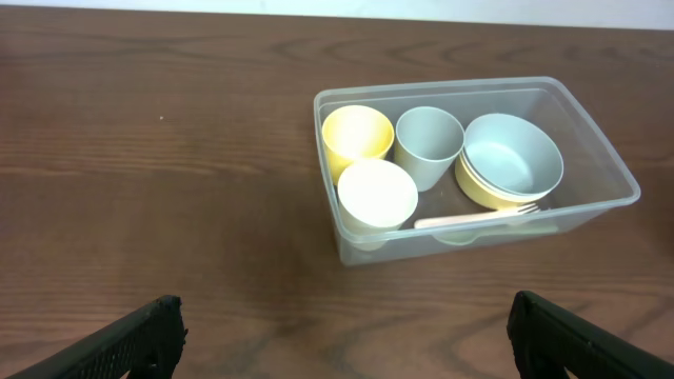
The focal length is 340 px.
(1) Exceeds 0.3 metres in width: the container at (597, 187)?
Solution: No.
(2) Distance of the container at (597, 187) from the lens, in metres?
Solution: The camera is 0.379 metres from the container at (597, 187).
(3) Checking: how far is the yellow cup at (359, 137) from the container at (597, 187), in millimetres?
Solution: Straight line: 273 millimetres.
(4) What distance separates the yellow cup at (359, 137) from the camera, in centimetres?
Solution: The yellow cup at (359, 137) sits about 40.9 centimetres away.
